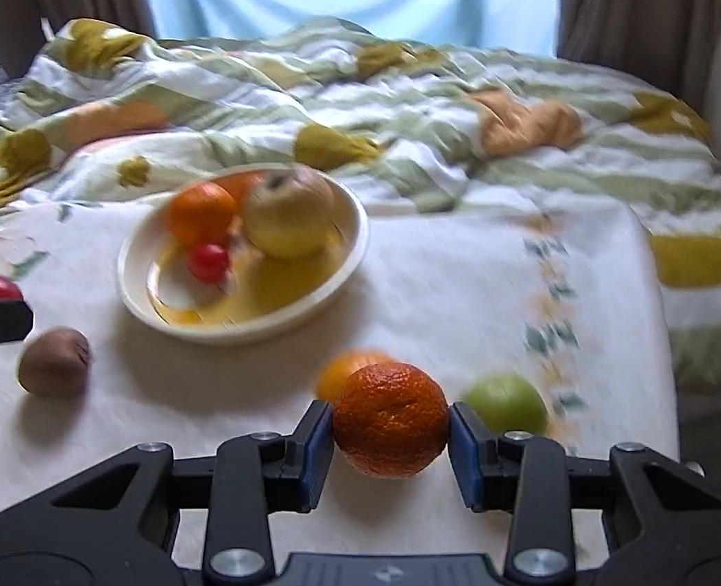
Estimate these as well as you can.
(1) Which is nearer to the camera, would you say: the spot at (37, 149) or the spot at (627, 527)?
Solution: Between the spot at (37, 149) and the spot at (627, 527), the one more in the foreground is the spot at (627, 527).
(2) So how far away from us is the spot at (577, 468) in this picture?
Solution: The spot at (577, 468) appears at a camera distance of 88mm.
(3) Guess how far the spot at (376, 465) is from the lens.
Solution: Looking through the camera, the spot at (376, 465) is about 128mm away.
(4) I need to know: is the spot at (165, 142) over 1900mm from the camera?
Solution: No
